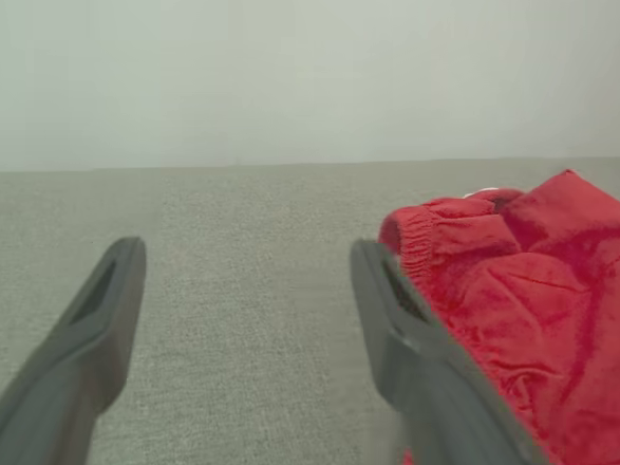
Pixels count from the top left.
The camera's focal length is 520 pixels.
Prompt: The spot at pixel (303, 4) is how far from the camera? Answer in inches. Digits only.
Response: 23.2

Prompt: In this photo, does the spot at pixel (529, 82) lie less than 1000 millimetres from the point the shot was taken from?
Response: yes

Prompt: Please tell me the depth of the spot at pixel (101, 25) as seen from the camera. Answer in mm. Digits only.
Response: 524

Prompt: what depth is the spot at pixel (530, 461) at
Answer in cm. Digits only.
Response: 6.6

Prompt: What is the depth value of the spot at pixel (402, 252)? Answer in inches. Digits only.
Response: 10.6

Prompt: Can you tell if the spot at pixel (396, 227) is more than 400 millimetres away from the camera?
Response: no

